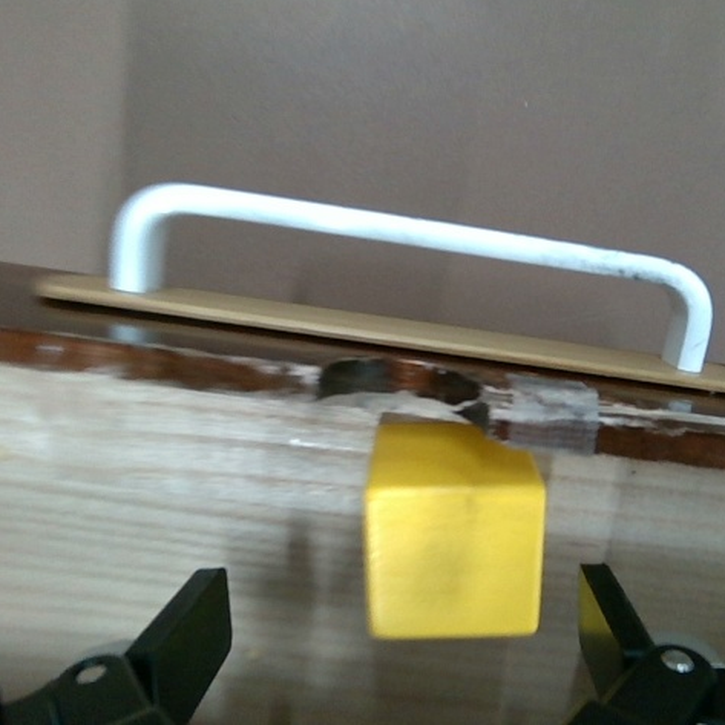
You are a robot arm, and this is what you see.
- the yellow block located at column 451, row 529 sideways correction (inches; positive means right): 0.5
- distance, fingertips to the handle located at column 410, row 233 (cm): 9.3
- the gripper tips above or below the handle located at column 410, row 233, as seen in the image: below
